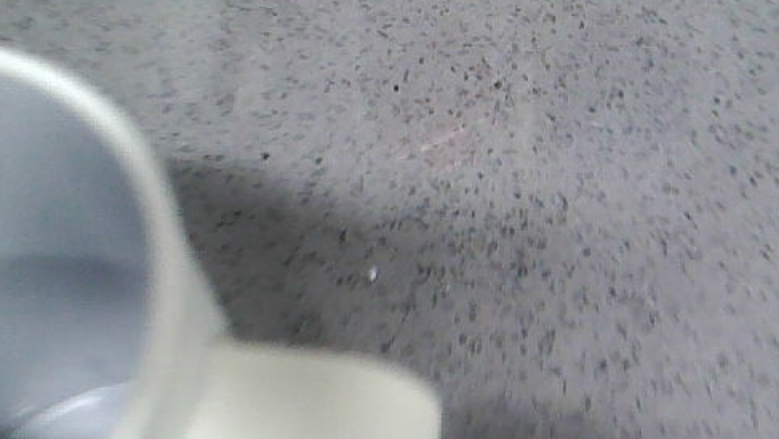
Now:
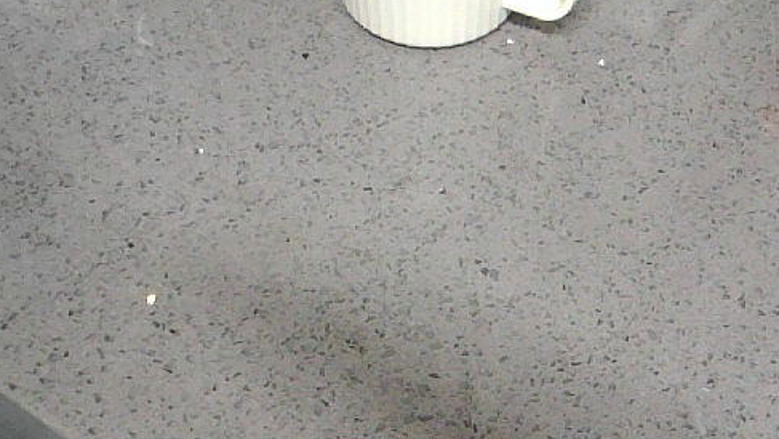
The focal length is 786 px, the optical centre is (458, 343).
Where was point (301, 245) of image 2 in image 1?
out of view
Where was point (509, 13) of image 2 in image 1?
out of view
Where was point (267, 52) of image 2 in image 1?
out of view
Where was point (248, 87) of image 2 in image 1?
out of view
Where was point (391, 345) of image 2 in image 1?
out of view
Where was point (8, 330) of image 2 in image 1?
out of view
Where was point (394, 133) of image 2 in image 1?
out of view
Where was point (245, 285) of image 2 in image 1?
out of view
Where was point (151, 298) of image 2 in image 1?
out of view
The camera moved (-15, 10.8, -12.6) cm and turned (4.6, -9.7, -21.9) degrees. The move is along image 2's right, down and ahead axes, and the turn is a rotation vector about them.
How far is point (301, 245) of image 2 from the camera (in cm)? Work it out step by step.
In image 1: out of view, so can't triangulate
Depth ≈ 27.0 cm
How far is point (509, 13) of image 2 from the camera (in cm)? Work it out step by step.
In image 1: out of view, so can't triangulate
Depth ≈ 33.2 cm
